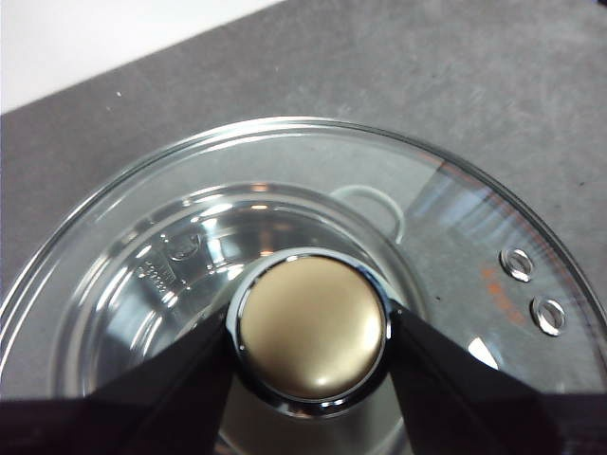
1. How far apart are the spot at [583, 31] and the round metal-topped knob @ [312, 325] in real space, point to point?
81.1 cm
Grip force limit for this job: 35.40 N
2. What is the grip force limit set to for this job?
35.40 N
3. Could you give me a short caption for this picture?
A clear glass lid with a round, metal-topped knob, seen close up.
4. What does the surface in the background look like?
It is a dark grey, lightly speckled surface with a white area beyond its edge.
5. If I'm looking through this camera, how far away is the round metal-topped knob @ [312, 325]?
10.2 cm
6. what is distance of the spot at [536, 180] to the camera
52.0 cm
7. Where along the depth axis is the spot at [67, 121], counting from the camera?
55.5 cm
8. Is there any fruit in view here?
No, there isn't any.
